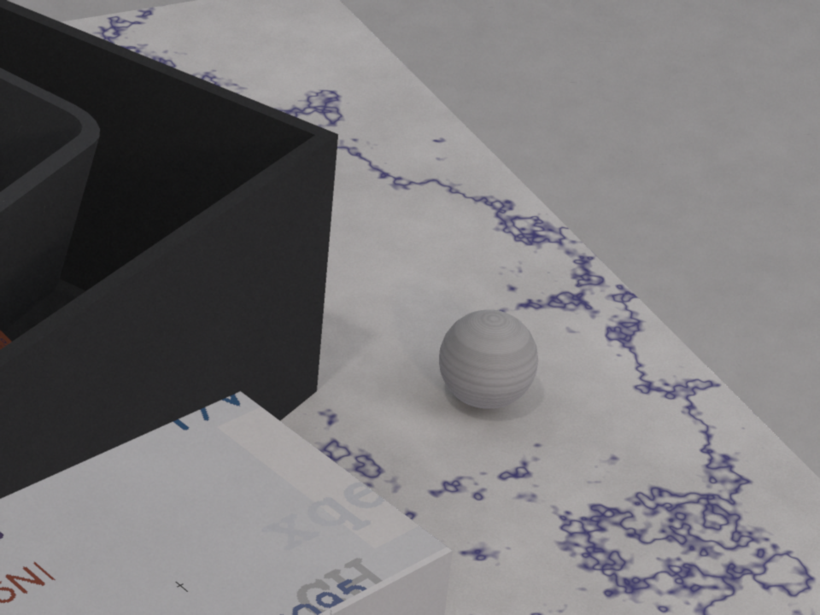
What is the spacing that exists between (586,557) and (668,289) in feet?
5.376

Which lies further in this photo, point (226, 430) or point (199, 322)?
point (199, 322)

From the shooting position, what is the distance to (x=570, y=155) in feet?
9.171

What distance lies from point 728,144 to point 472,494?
1896 millimetres

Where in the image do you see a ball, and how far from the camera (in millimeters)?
(488, 359), 1015 millimeters

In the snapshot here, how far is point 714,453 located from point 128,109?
270 mm

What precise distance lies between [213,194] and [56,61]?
85 millimetres

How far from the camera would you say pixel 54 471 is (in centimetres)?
88.6

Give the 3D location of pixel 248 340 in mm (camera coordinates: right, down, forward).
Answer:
(-61, 12, 973)

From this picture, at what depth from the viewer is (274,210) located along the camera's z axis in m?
0.953

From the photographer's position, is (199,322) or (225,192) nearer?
(199,322)

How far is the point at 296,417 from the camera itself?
1025 millimetres

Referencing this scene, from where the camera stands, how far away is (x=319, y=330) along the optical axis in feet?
3.351

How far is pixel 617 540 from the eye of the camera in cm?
97.8

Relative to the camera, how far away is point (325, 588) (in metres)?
0.481

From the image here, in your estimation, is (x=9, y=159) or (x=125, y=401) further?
(x=9, y=159)

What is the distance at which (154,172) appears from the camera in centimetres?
102.7

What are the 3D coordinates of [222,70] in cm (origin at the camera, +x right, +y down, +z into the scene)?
(-9.1, -11.5, 125.3)
